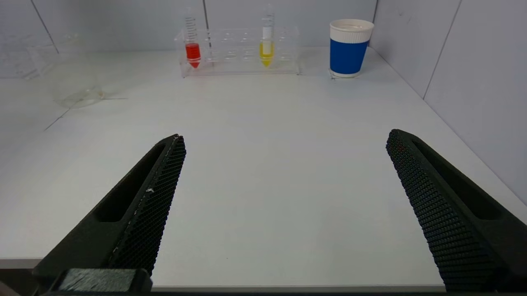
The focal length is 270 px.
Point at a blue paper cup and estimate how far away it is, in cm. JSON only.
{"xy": [350, 31], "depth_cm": 45.4}
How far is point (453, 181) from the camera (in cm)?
9.2
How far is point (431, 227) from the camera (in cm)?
9.1
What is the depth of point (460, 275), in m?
0.077
